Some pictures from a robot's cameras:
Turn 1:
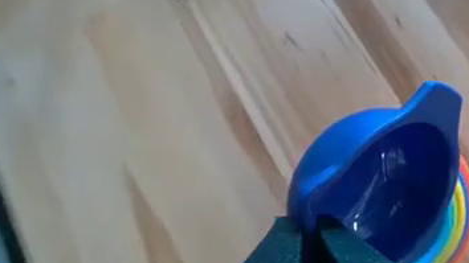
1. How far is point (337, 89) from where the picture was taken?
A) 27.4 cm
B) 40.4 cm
A
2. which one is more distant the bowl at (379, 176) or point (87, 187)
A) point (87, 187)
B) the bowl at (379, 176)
A
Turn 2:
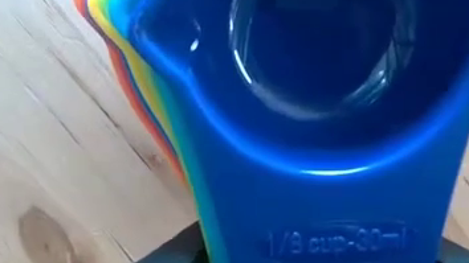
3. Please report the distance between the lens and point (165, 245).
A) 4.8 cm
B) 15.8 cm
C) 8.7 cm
C
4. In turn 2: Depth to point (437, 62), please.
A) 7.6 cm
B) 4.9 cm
A
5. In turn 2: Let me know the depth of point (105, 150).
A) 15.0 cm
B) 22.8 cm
A
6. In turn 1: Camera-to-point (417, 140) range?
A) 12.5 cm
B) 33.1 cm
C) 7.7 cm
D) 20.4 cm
A
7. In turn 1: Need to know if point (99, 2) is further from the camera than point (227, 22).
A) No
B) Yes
B
